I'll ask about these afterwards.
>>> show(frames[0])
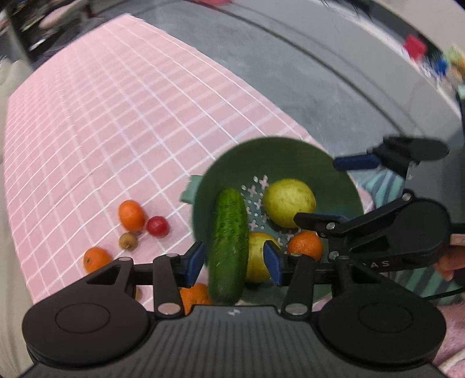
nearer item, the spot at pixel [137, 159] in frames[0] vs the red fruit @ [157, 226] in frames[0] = the red fruit @ [157, 226] in frames[0]
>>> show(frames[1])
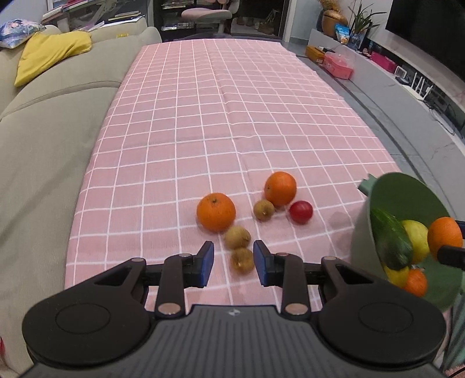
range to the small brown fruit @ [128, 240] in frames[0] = 27 cm
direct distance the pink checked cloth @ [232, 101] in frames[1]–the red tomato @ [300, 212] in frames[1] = 29 cm
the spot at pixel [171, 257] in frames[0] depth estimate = 10 cm
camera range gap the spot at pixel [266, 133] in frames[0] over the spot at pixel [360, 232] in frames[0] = 22 cm
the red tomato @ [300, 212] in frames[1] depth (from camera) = 27 cm
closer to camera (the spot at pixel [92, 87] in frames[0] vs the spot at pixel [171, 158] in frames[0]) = the spot at pixel [171, 158] in frames[0]
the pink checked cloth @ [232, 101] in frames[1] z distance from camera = 44 cm
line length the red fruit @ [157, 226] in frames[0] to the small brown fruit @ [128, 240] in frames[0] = 5 cm
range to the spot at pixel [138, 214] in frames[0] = 27 cm
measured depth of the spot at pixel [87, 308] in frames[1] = 5 cm
